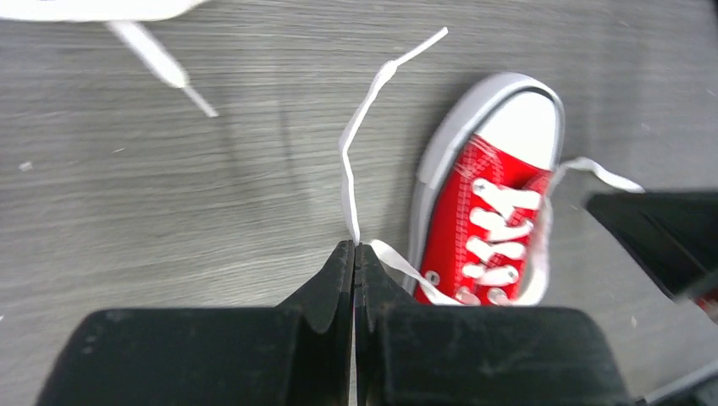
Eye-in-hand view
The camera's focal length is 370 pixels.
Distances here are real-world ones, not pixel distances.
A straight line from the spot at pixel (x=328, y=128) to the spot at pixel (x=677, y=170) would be 35.0 cm long.
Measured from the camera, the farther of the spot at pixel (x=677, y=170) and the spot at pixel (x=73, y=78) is the spot at pixel (x=677, y=170).
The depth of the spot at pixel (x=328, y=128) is 21.1 cm.
